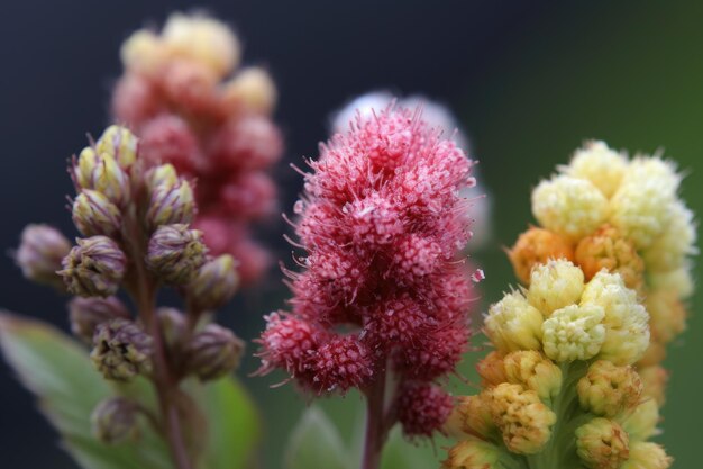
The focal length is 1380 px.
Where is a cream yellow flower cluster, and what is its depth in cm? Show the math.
Location: (620, 236)
Edge pixels: (571, 162), (681, 331)
Size in the image = sqrt((681 - 571)^2 + (331 - 162)^2) = 202 px
Physical size ≈ 1.5 cm
Distance from the camera = focal length * physical size / size in the image = 1380 * 1.5 / 202 = 10.2 cm
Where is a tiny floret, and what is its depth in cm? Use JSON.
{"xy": [569, 206], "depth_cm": 10.0}
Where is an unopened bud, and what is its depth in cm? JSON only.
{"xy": [93, 267], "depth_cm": 9.8}
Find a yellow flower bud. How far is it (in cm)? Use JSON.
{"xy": [619, 318], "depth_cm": 9.3}
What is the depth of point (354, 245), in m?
0.093
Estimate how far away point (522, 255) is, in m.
0.100
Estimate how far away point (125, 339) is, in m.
0.101
